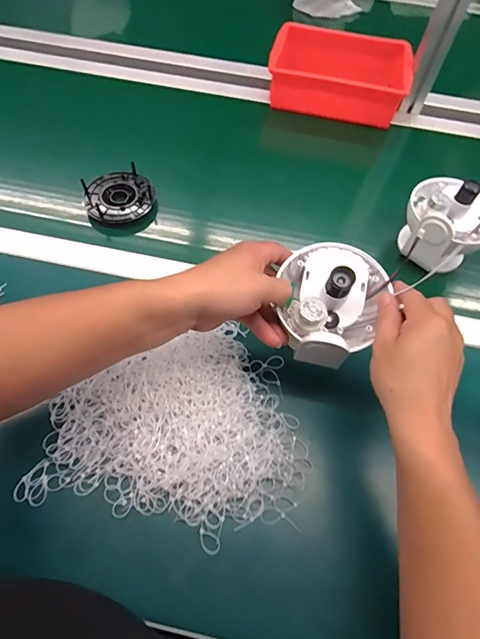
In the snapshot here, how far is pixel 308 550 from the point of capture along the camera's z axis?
0.417 meters

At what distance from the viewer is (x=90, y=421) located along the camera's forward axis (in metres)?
0.418

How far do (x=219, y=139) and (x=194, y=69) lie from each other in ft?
0.468

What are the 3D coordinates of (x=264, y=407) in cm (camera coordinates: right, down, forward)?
(2.8, 9.8, 43.5)

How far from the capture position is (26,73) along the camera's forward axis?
779 mm

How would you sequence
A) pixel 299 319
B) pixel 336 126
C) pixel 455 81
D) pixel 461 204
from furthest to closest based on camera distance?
pixel 455 81 > pixel 336 126 > pixel 461 204 > pixel 299 319

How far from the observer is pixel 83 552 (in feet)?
1.201

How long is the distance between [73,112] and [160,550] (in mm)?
854

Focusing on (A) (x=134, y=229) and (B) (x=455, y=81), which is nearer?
(A) (x=134, y=229)

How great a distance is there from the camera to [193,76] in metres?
0.815

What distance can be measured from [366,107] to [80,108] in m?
0.585

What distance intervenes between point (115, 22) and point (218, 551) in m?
1.311

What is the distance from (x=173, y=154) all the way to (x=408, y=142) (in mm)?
498

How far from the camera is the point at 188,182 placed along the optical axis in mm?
929

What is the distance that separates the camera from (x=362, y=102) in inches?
26.75

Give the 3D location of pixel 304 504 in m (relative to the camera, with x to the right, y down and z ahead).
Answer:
(0.074, 0.213, 0.450)

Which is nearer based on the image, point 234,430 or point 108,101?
point 234,430

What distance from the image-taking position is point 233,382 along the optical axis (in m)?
0.434

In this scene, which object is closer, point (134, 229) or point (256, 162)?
point (134, 229)

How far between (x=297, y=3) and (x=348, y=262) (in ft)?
2.776

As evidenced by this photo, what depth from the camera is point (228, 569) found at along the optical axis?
37.3 centimetres

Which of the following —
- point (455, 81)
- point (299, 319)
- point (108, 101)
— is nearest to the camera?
point (299, 319)

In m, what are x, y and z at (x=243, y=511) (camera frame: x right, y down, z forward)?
(0.004, 0.190, 0.386)
